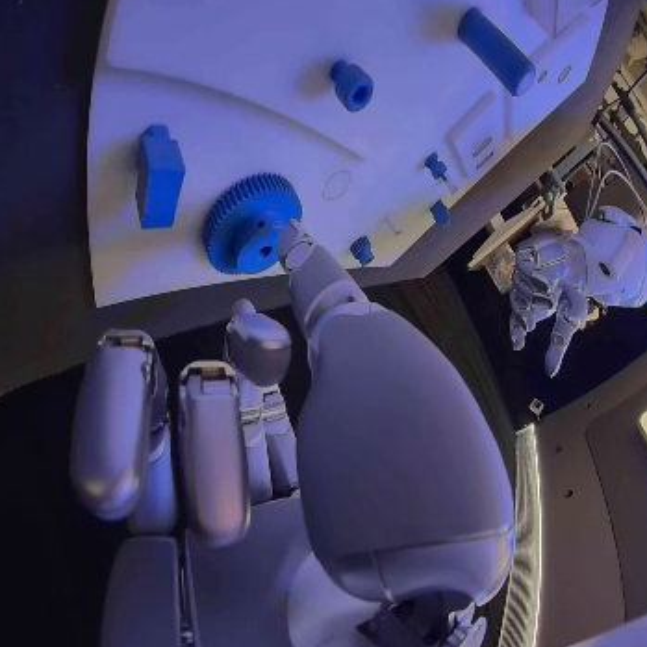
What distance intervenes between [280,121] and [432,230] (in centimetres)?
35.4

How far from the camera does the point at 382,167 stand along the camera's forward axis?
0.572 ft

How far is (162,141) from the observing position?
67mm

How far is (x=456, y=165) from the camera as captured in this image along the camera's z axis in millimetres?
229

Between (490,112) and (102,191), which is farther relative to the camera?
(490,112)

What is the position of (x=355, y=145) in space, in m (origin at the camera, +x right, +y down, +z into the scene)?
(0.018, -0.080, 0.128)

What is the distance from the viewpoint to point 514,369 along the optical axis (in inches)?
92.71

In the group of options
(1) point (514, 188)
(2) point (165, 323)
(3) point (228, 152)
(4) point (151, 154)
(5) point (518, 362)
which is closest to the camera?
(4) point (151, 154)

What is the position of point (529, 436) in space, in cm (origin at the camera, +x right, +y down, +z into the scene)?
(226.6, 93.1, 209.0)

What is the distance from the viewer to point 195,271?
152 mm

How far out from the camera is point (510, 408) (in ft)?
7.693

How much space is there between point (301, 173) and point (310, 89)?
0.174 ft

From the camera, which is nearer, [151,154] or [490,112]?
[151,154]

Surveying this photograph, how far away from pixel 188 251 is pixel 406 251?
1.168 ft

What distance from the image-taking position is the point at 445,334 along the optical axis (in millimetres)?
1759

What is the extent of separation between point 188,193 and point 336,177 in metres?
0.094

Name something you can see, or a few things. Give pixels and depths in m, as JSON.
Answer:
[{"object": "gear", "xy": [251, 223], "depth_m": 0.124}]

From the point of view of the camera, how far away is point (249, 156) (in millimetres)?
107
